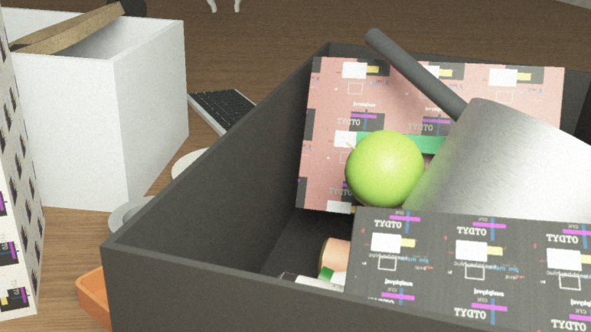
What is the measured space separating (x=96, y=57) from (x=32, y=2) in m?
1.579

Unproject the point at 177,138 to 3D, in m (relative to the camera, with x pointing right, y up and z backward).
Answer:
(-0.215, 0.050, -0.933)

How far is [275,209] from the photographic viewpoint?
648mm

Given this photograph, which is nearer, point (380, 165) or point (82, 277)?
point (380, 165)

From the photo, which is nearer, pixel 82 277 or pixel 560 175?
pixel 560 175

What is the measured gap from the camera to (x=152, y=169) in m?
0.812

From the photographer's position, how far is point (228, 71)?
1423 mm

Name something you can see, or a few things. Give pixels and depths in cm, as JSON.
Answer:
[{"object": "box", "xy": [497, 271], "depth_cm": 30.9}]

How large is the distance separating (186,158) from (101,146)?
19.4 cm

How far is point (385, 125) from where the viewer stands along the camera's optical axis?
61.1 centimetres

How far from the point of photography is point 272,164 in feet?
1.966

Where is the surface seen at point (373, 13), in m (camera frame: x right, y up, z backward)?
(0.384, 0.746, -2.476)

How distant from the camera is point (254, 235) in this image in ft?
1.883

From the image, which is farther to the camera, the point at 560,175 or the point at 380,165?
the point at 380,165

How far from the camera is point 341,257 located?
1.898ft

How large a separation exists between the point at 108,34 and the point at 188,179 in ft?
2.113

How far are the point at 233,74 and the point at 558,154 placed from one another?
3.726 feet

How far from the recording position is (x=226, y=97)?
1.168 m
